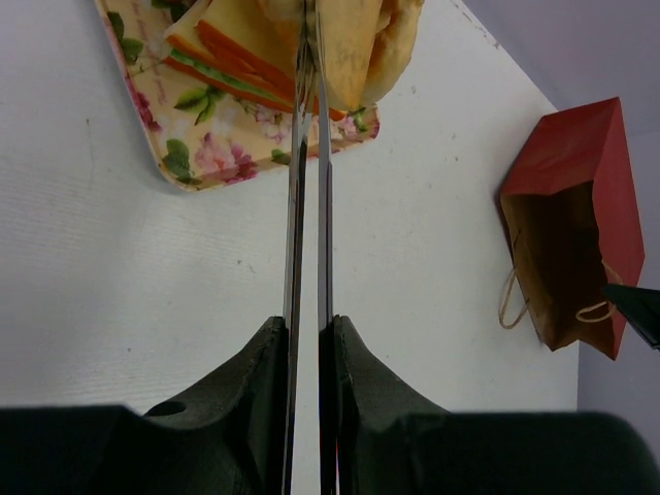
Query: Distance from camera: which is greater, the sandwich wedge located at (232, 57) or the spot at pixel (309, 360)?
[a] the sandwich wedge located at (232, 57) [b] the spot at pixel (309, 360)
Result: b
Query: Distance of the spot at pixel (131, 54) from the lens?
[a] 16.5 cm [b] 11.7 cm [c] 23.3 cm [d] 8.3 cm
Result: c
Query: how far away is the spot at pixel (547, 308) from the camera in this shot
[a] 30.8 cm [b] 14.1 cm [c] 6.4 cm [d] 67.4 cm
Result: d
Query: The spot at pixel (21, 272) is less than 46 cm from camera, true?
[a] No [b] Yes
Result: b
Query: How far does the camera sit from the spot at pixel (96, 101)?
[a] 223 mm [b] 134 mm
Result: a
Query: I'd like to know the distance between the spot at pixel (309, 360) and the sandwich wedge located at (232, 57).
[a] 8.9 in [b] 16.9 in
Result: a
